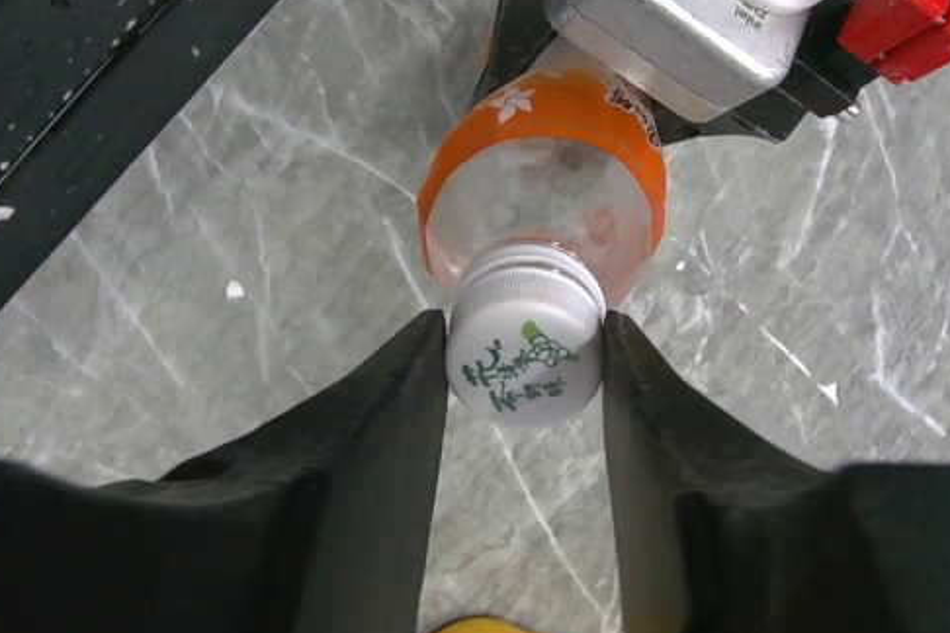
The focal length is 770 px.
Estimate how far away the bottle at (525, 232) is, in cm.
18.1
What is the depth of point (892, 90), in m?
0.458
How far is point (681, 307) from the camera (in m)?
0.463
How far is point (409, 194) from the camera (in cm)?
39.0
